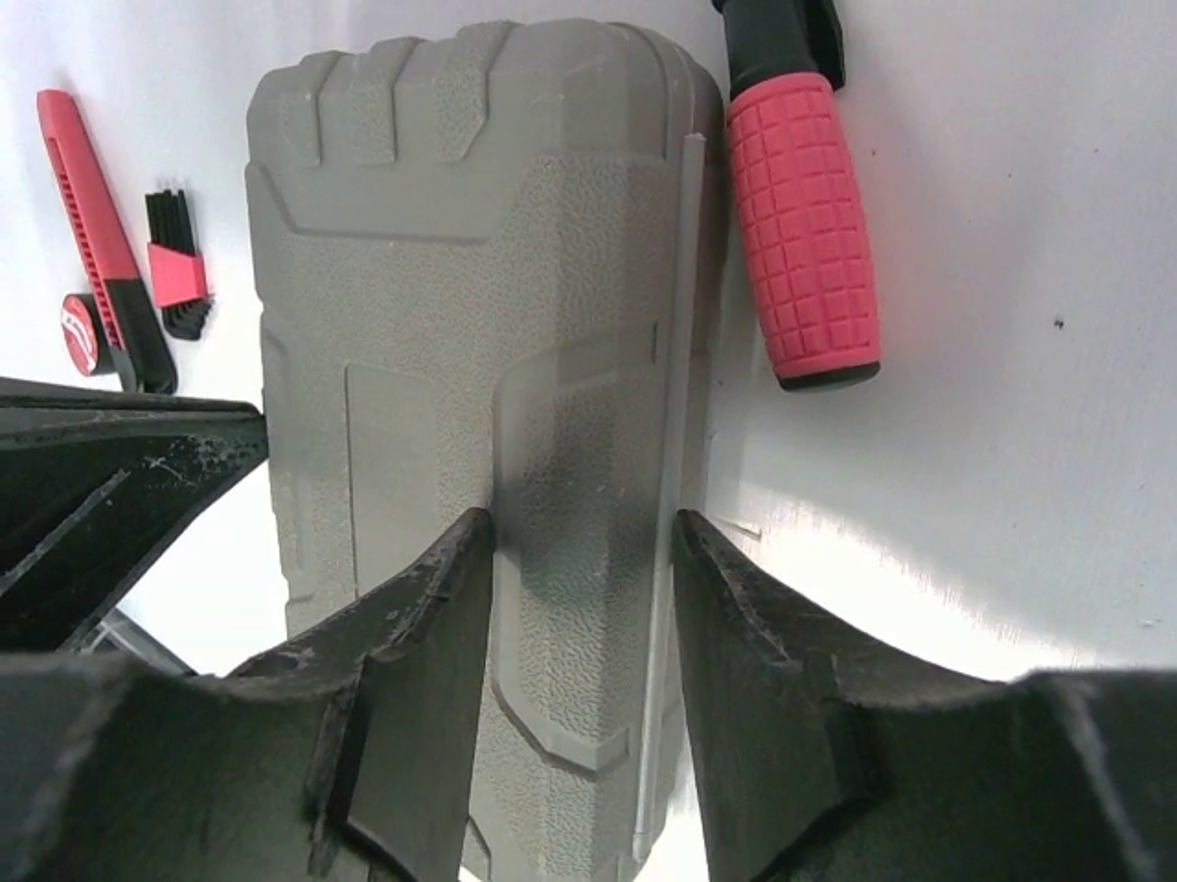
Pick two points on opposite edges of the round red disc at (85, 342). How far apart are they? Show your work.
Physical span ≈ 4.1 cm
Endpoints: (72, 295), (95, 374)
Span in pixels = sqrt((95 - 72)^2 + (374 - 295)^2) = 82 px
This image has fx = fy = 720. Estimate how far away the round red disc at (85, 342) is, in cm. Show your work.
Distance from the camera = focal length * physical span / span in pixels = 720 * 4.1 / 82 = 36.0 cm
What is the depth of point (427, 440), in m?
0.156
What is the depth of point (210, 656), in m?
0.377
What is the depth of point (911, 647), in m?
0.150
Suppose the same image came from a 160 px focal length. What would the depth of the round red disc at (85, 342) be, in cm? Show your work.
Distance from the camera = focal length * physical span / span in pixels = 160 * 4.1 / 82 = 8.0 cm
